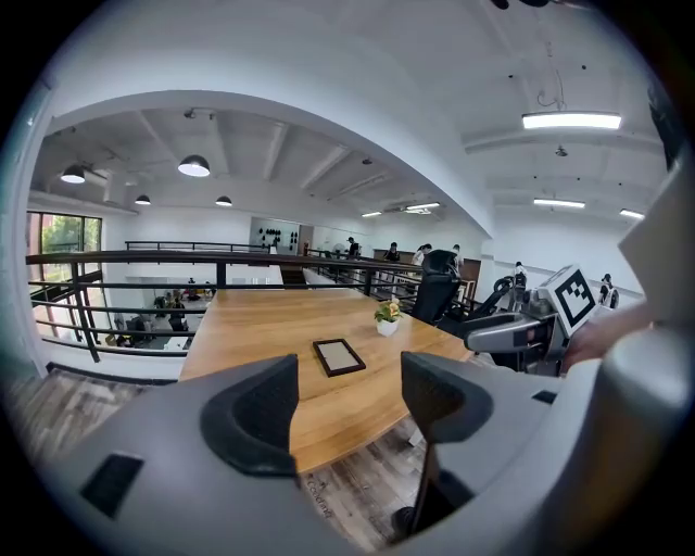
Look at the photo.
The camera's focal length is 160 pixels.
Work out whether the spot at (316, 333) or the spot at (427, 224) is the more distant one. The spot at (427, 224)
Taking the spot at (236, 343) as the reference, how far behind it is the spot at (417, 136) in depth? About 1.22 m
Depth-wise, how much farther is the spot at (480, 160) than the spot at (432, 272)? About 1.43 m
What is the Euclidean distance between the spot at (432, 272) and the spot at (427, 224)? About 5.30 m
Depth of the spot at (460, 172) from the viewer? About 2.38 m
